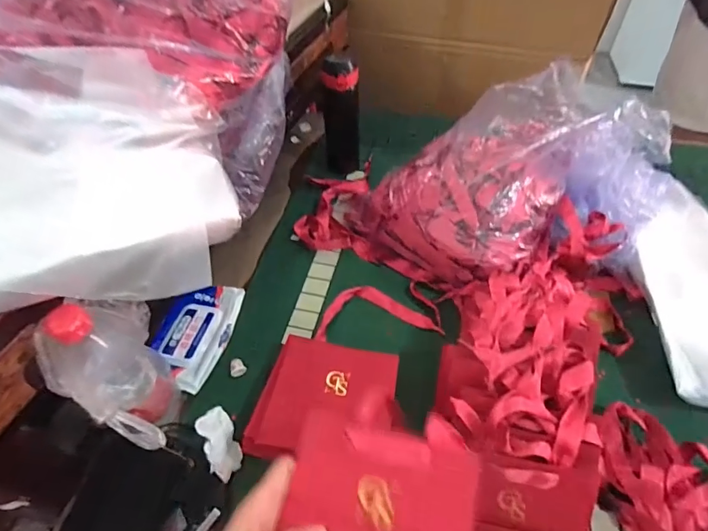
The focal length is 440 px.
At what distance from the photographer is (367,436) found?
347 mm

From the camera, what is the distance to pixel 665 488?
1.462 feet

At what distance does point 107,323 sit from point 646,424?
0.592m

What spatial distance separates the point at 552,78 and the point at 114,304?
83.4 centimetres

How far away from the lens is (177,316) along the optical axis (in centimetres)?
62.3

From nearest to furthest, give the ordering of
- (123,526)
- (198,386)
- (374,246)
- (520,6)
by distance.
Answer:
(123,526)
(198,386)
(374,246)
(520,6)

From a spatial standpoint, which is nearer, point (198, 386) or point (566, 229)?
point (198, 386)

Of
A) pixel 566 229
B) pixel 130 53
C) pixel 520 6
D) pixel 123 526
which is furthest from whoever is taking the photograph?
pixel 520 6

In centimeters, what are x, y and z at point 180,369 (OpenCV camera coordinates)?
(-22.5, 13.5, 56.6)

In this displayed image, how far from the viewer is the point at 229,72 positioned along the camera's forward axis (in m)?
0.474

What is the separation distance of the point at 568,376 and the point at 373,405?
7.87 inches

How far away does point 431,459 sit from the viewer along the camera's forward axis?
33.3 centimetres

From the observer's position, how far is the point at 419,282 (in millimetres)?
670

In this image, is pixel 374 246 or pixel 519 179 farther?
pixel 374 246

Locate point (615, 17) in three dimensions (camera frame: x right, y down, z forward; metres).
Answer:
(1.251, -1.186, 2.088)

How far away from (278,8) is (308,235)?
33.8cm

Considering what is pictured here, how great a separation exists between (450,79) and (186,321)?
71.4 centimetres

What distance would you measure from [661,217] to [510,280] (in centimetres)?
30.6

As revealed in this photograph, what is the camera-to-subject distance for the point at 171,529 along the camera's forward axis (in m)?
0.466

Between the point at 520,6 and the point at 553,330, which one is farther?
the point at 520,6

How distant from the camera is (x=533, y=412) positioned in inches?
16.30

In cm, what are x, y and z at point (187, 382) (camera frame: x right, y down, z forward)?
(-21.3, 15.0, 55.9)

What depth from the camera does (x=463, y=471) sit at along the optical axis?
327 mm
